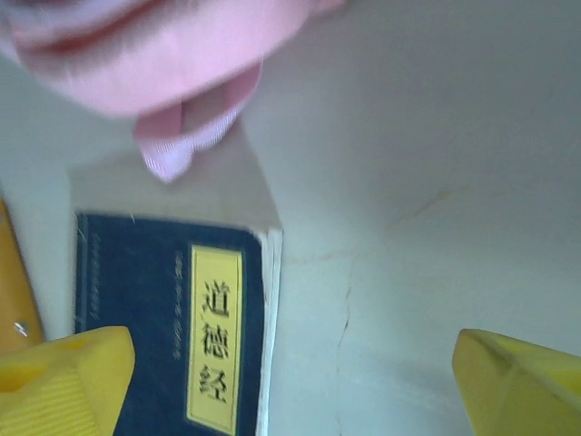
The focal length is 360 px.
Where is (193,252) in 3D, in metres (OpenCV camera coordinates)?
(-0.048, 0.017, 0.180)

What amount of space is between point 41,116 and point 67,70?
106 mm

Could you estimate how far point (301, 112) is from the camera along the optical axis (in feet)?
0.571

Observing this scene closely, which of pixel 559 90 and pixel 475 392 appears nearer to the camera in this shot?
pixel 475 392

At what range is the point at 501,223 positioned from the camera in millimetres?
149

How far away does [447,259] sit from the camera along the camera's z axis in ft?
0.511

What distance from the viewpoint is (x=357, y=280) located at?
0.168 meters

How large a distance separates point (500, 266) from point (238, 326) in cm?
12.1

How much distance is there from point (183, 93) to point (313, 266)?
0.328 ft

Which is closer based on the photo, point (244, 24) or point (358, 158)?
point (244, 24)

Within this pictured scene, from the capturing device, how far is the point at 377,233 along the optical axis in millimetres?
165

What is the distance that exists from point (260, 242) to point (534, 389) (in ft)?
0.382

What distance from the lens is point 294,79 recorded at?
0.175 m

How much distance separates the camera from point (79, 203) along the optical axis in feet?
0.715

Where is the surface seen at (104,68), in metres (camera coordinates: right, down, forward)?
(-0.073, -0.060, 0.141)

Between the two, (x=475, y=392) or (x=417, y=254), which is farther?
(x=417, y=254)

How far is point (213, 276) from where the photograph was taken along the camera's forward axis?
177 mm
